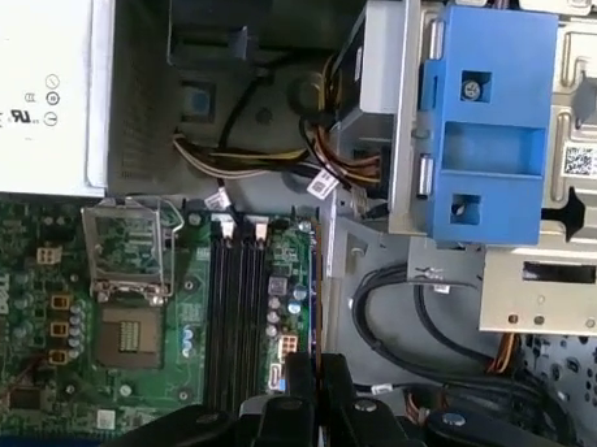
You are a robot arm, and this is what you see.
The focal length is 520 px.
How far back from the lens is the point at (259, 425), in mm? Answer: Depth: 112 mm.
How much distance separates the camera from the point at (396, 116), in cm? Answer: The camera is 19.0 cm from the point at (396, 116).
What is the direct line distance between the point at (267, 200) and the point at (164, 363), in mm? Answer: It comes to 128 mm.
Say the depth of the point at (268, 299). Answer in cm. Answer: 33.2 cm.
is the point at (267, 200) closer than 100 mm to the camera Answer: Nope.
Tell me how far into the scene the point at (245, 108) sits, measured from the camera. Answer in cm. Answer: Somewhere near 33.8 cm.
